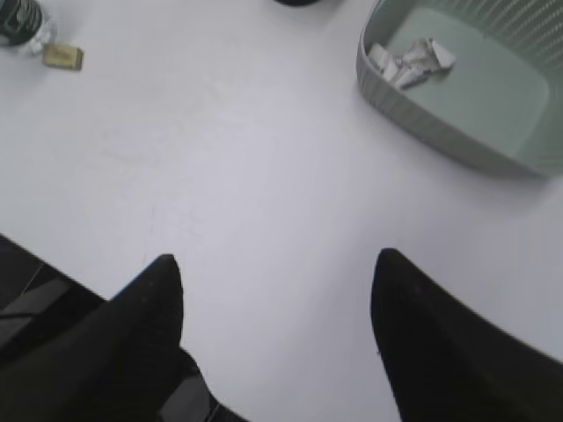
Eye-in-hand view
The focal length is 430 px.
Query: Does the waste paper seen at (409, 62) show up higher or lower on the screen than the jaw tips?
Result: Higher.
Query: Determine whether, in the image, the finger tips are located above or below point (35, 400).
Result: Above.
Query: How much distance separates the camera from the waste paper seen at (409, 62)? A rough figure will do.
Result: About 42 centimetres.
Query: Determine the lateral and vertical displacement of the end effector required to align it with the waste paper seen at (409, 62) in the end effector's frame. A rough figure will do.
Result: Right 13 centimetres; up 2 centimetres.
